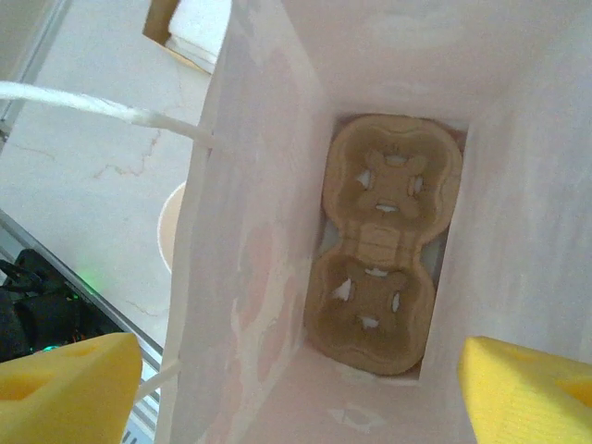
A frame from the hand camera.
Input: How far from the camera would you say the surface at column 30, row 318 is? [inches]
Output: Around 14.9 in.
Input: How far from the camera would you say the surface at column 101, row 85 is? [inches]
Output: Around 17.3 in.
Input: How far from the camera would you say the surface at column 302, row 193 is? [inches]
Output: Around 9.8 in.
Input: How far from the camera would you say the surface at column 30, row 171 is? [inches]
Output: Around 18.4 in.
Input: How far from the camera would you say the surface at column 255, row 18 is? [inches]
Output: Around 5.0 in.
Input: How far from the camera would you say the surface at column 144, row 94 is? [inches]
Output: Around 16.6 in.
